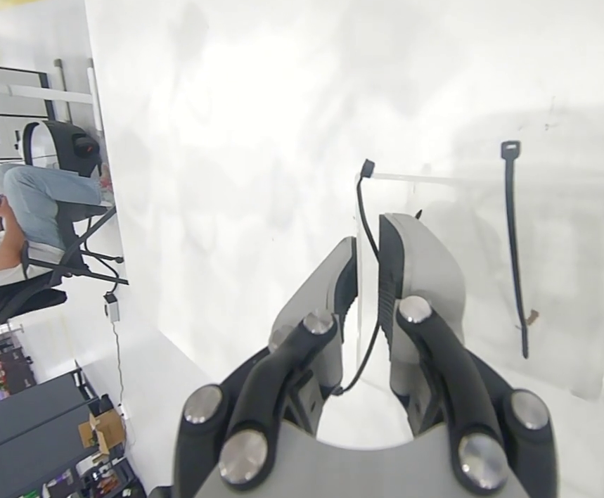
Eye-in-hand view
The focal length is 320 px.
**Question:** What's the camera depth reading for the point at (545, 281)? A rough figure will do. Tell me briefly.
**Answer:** 4 inches or so.

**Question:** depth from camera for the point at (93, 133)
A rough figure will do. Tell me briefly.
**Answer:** Its depth is about 104 inches.

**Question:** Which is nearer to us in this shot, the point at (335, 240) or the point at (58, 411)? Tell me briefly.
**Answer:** The point at (335, 240) is nearer the lens.

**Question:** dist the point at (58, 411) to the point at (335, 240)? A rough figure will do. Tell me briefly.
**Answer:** Estimated: 216 inches.

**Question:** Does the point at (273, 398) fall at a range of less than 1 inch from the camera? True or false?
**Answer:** False.

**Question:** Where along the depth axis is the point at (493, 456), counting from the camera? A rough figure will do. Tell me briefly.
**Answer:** It's 2 inches away.

